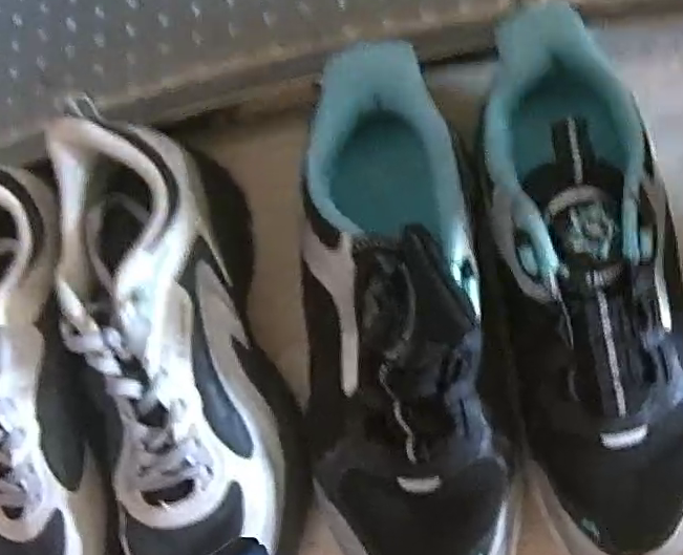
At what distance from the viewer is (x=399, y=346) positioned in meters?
0.321

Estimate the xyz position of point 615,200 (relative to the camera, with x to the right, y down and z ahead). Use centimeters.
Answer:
(11.3, -3.4, 31.5)

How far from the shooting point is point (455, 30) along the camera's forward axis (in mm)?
386

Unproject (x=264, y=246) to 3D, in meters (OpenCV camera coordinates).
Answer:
(-0.042, -0.018, 0.435)

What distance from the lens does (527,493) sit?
369 millimetres

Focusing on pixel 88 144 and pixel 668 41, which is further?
pixel 668 41

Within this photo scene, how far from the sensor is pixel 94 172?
375 mm

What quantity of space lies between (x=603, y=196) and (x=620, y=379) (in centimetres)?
7.8

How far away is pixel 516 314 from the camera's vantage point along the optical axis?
0.332m

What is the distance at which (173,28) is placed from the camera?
42.2 cm

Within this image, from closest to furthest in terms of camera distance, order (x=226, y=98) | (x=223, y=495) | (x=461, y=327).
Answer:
1. (x=461, y=327)
2. (x=223, y=495)
3. (x=226, y=98)

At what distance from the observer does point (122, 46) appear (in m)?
0.427

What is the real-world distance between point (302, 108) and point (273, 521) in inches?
8.94

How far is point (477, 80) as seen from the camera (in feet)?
1.279

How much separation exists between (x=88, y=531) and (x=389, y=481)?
0.527ft

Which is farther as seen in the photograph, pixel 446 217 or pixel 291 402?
pixel 291 402

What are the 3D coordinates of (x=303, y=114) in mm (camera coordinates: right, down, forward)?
(-23, -93, 445)

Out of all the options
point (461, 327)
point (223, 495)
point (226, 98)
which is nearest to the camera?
point (461, 327)

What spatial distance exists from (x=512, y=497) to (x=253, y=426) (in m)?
0.125

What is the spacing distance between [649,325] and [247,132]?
24.9 cm

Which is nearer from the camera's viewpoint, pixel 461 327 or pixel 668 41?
pixel 461 327

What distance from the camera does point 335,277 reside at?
351 millimetres

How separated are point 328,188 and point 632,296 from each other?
0.464 ft
